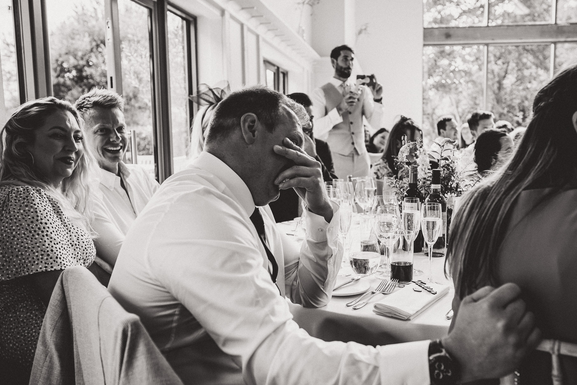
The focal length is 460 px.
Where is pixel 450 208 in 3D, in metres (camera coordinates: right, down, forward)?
(0.80, 0.08, 2.23)

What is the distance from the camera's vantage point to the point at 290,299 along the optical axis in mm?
1657

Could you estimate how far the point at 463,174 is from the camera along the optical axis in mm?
2512

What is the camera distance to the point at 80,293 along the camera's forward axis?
86cm

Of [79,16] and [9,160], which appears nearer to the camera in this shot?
[9,160]

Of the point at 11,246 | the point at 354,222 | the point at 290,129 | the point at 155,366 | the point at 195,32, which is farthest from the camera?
the point at 195,32

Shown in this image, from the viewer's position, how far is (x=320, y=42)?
7785 millimetres

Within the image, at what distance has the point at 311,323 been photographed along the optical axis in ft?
4.72

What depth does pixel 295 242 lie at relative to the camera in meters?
2.11

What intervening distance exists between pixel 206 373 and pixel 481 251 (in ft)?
2.14

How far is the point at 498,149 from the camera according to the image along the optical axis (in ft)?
9.63

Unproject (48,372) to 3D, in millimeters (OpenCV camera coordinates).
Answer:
(-443, 334, 903)

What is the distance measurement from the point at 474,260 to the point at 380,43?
8646 millimetres

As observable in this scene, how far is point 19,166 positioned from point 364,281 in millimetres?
1290

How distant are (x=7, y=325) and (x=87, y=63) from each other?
4.27 metres

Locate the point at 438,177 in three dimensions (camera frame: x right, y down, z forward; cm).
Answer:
(77, -8, 234)

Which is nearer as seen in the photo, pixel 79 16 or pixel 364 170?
pixel 79 16

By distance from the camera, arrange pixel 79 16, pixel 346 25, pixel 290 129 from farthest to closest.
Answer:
1. pixel 346 25
2. pixel 79 16
3. pixel 290 129

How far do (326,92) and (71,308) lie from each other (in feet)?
13.2

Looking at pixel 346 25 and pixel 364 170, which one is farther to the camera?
pixel 346 25

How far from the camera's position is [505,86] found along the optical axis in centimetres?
896

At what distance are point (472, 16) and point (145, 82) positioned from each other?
7.71 metres

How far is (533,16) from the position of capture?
28.8 ft
